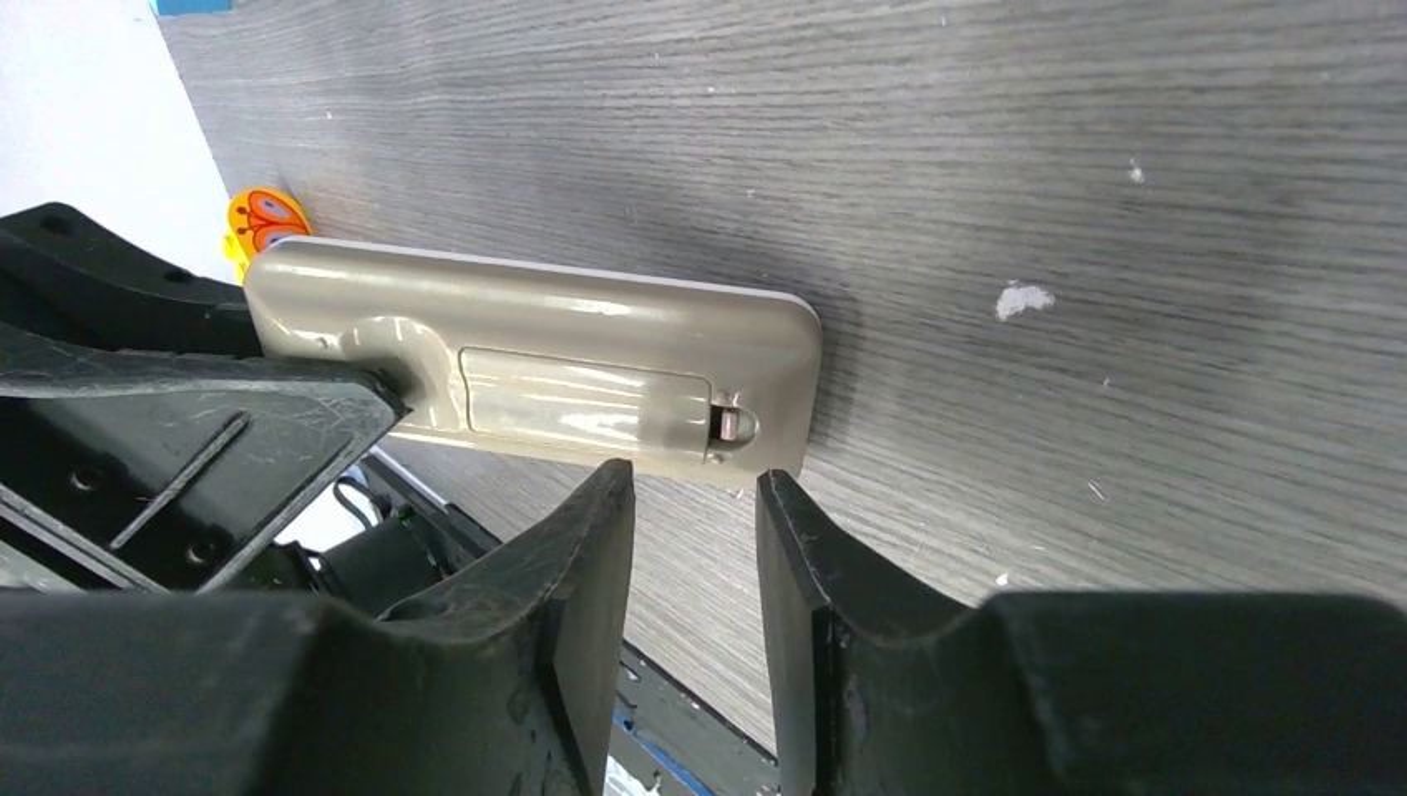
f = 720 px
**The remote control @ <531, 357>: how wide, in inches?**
About 1.8 in.

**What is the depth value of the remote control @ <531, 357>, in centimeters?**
It's about 15.6 cm away.

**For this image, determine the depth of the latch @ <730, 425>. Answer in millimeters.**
The camera is 159 mm from the latch @ <730, 425>.

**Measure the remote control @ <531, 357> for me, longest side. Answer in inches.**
It's about 5.0 in long.

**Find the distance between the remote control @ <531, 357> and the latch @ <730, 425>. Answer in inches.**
It comes to 1.8 in.

